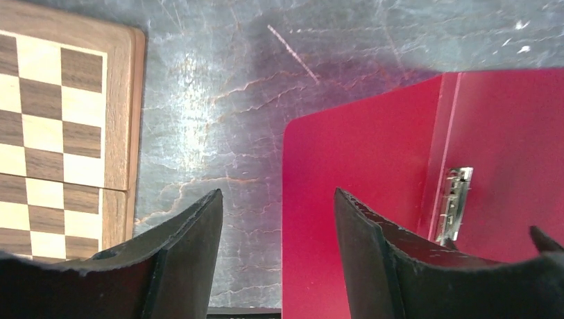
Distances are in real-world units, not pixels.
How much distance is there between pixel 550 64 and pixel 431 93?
12.7 cm

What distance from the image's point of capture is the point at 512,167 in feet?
1.135

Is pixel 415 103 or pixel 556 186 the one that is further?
pixel 556 186

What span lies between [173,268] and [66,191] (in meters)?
0.259

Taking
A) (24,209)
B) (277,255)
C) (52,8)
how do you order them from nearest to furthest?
1. (52,8)
2. (24,209)
3. (277,255)

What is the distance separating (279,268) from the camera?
0.366 meters

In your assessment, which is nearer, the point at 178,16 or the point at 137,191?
the point at 178,16

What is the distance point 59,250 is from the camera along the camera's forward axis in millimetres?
297

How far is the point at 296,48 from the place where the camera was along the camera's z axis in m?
0.274

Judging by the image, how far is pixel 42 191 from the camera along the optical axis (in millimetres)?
273

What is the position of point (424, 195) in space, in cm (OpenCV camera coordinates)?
(16.7, 4.2, 34.8)

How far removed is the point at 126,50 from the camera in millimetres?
240

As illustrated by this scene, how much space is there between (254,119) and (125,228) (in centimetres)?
17.0

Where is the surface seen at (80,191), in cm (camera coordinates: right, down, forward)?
(-18.7, 3.0, 27.7)

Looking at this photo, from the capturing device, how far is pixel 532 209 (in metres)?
0.371

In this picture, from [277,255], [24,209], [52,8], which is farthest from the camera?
[277,255]

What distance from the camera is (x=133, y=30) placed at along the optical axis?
0.242 m

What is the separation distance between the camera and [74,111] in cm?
25.1

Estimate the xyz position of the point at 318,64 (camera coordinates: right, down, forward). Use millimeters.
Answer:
(34, -89, 281)

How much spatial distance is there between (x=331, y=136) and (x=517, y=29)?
0.207 meters

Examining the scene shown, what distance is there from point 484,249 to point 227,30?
1.341ft

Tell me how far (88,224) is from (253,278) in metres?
0.191
